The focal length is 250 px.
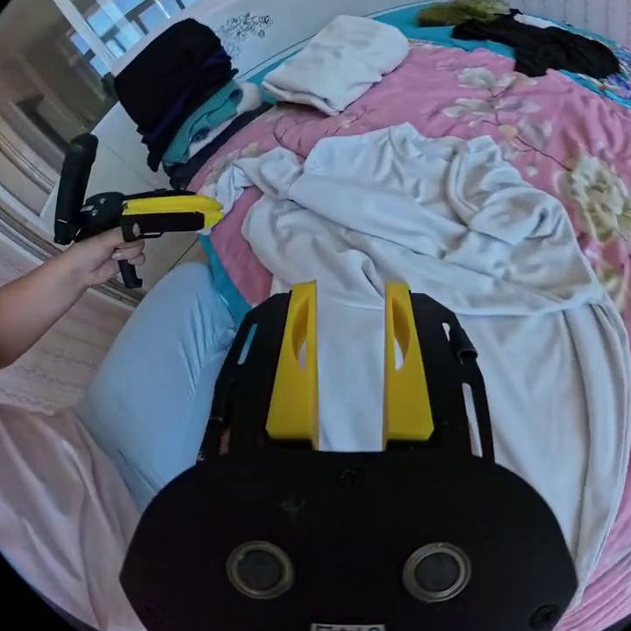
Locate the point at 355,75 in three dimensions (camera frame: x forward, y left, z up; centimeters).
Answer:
(39.5, -7.2, 54.9)

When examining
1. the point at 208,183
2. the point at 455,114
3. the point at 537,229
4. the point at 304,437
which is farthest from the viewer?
the point at 208,183

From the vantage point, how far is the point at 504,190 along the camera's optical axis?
0.236 meters

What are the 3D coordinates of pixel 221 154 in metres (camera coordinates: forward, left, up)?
(0.632, 0.304, 0.476)

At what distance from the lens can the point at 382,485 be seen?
0.150ft

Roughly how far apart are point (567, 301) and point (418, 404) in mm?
258

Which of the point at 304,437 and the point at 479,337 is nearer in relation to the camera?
the point at 304,437

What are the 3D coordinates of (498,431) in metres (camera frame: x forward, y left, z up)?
(0.178, -0.164, -0.114)

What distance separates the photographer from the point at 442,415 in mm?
61

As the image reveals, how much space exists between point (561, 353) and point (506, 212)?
0.180m

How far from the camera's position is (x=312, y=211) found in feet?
1.175

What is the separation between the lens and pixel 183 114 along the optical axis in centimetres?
54.0

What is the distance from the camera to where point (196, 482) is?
0.161 feet

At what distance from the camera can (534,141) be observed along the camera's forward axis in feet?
0.747

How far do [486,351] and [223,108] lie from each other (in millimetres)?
870

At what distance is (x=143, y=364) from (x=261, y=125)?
661 millimetres

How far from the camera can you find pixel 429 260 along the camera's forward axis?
258mm

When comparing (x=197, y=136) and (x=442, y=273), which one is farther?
(x=197, y=136)

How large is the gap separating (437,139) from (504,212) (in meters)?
0.189

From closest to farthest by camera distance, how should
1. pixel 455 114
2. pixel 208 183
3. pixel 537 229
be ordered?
pixel 537 229 < pixel 455 114 < pixel 208 183

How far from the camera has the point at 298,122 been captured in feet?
1.607

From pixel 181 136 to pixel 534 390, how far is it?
3.180 ft

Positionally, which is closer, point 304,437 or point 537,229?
point 304,437
